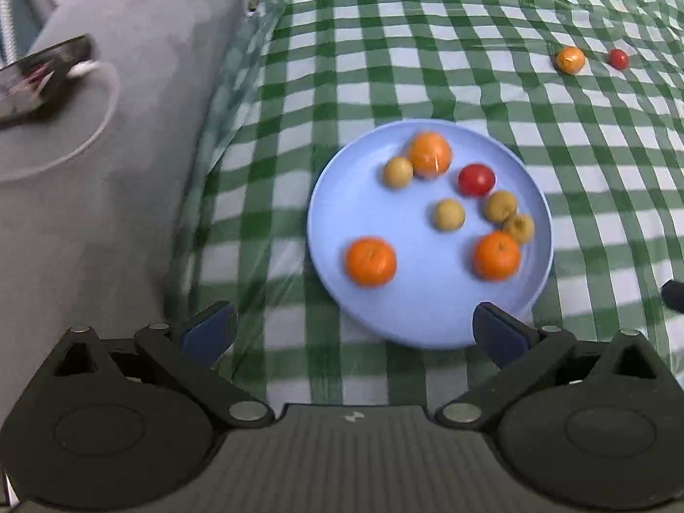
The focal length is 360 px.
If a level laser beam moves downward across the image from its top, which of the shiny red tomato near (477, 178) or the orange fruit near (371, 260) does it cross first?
the shiny red tomato
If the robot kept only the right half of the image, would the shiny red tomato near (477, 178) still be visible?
yes
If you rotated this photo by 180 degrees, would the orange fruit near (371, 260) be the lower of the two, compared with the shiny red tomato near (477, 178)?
no
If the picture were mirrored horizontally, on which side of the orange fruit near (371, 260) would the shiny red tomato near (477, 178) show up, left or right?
left
